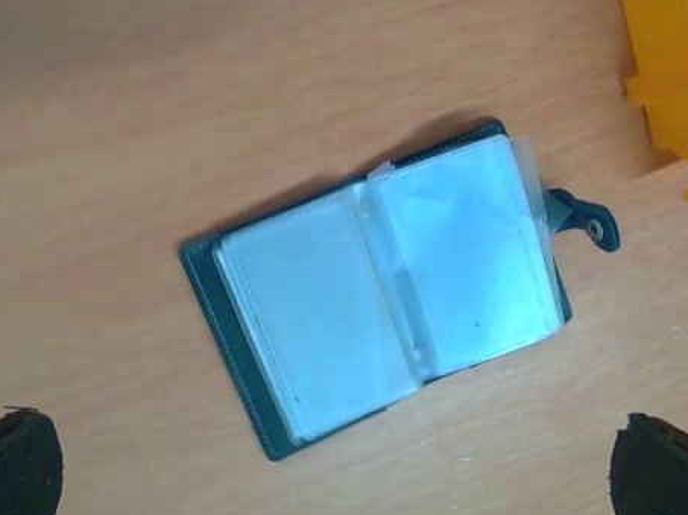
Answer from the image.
Query: Need depth of the point at (142, 309) from the camera. In centimeters, please. Round it. Just the number.
Result: 25
Query: For my depth test, please say which of the point at (82, 111) and the point at (336, 441) is the farther object.
Result: point at (336, 441)
Query: Please report the distance between the lens and the point at (231, 211). In centimeters, please. Round it. Just the number.
Result: 25
Query: Please tell me the depth of the point at (228, 345) as seen from the camera. In centimeters, please. Round it. Just the number.
Result: 25
